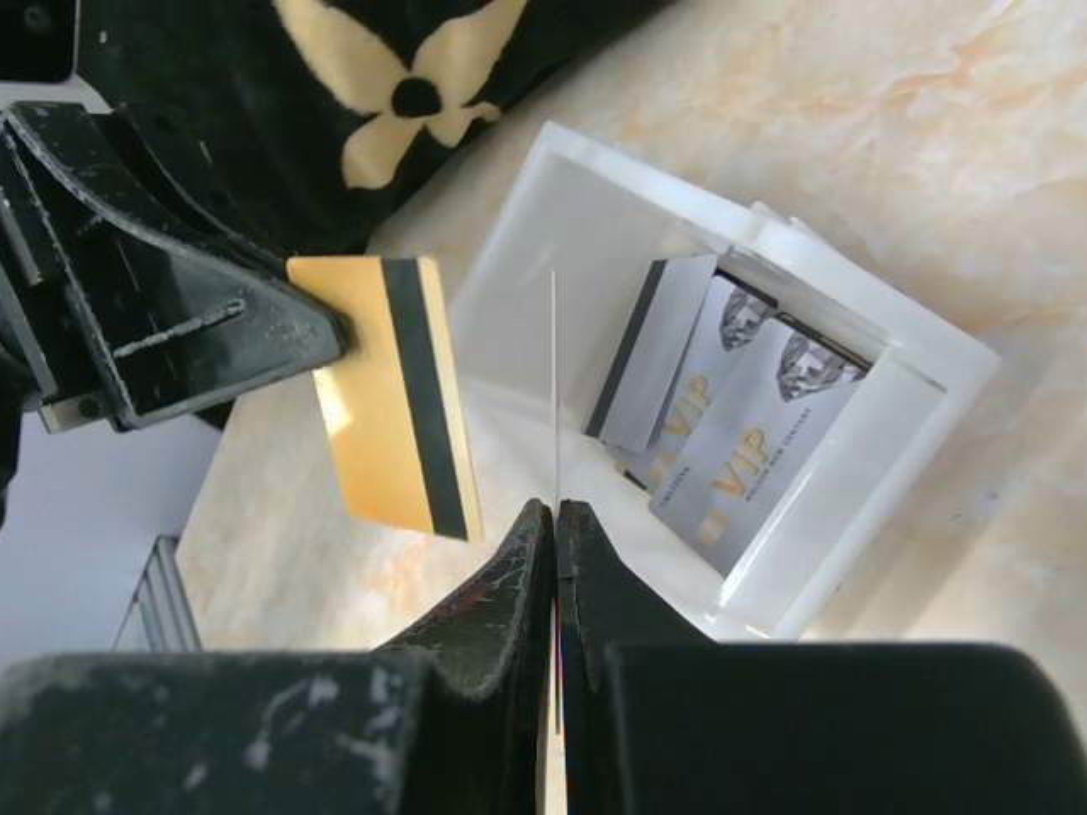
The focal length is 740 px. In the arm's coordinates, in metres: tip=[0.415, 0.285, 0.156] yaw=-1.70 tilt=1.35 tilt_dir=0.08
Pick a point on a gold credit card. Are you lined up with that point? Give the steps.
Gold credit card: at (388, 391)
Going straight down, the gripper lands at: (800, 578)
Gap right in the image ≈ -0.067 m
Gap up in the image ≈ 0.048 m
Image right, in the arm's axes = (cos(yaw), sin(yaw)) = (cos(-1.70), sin(-1.70)) = (-0.129, -0.992)
Image up, in the arm's axes = (-sin(yaw), cos(yaw)) = (0.992, -0.129)
Move = gap right * image right + gap up * image up = -0.067 * (-0.129, -0.992) + 0.048 * (0.992, -0.129) = (0.056, 0.060) m
Goal = tip + move = (0.415, 0.285) + (0.056, 0.060) = (0.471, 0.345) m
Length of the move = sqrt(0.056^2 + 0.060^2) = 0.082 m
Lined up (within 0.02 m)? 0.082 >= 0.02, so no
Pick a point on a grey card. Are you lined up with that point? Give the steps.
Grey card: at (794, 382)
Going straight down, the gripper lands at: (800, 578)
Gap right in the image ≈ -0.001 m
Gap up in the image ≈ 0.069 m
Image right, in the arm's axes = (cos(yaw), sin(yaw)) = (cos(-1.70), sin(-1.70)) = (-0.129, -0.992)
Image up, in the arm's axes = (-sin(yaw), cos(yaw)) = (0.992, -0.129)
Move = gap right * image right + gap up * image up = -0.001 * (-0.129, -0.992) + 0.069 * (0.992, -0.129) = (0.069, -0.008) m
Goal = tip + move = (0.415, 0.285) + (0.069, -0.008) = (0.484, 0.277) m
Length of the move = sqrt(0.069^2 + (-0.008)^2) = 0.069 m
Lined up (within 0.02 m)? 0.069 >= 0.02, so no
